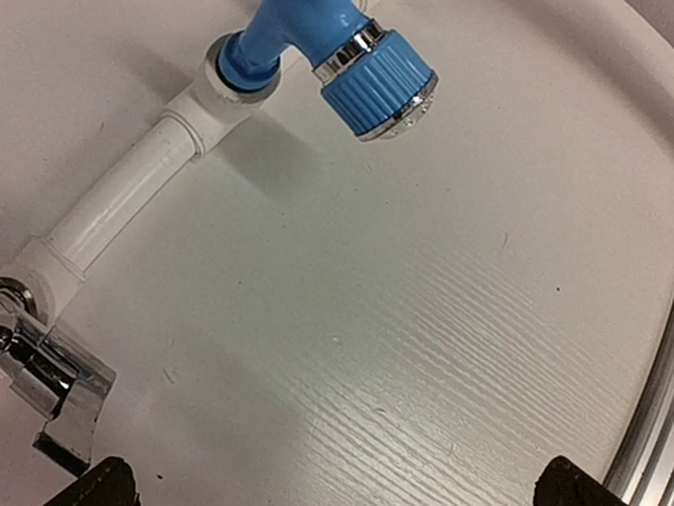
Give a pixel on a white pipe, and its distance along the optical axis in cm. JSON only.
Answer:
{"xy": [118, 195], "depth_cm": 20.8}

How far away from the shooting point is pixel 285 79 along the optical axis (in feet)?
0.910

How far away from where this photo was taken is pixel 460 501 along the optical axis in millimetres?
226

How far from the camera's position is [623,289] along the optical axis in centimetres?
28.9

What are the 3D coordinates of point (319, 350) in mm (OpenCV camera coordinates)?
(-9, 49, 235)

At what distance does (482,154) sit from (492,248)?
0.211 feet

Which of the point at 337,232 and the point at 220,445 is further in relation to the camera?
the point at 337,232

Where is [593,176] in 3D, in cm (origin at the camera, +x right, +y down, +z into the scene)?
(19.1, -5.7, 31.2)

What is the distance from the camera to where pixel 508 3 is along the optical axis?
350 millimetres

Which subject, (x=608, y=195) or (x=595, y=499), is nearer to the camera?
(x=595, y=499)

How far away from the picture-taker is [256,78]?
0.197 m

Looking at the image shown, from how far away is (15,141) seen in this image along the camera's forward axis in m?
0.229

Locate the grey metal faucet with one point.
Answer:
(14,347)

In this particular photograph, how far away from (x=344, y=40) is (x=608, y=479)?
0.964ft

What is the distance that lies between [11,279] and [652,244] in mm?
402

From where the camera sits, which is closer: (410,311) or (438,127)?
(410,311)

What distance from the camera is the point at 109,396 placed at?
8.08 inches

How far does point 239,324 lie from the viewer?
0.755 feet

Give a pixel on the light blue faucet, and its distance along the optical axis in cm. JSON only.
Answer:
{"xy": [325, 36], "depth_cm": 14.8}

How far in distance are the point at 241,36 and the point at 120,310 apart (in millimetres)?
143
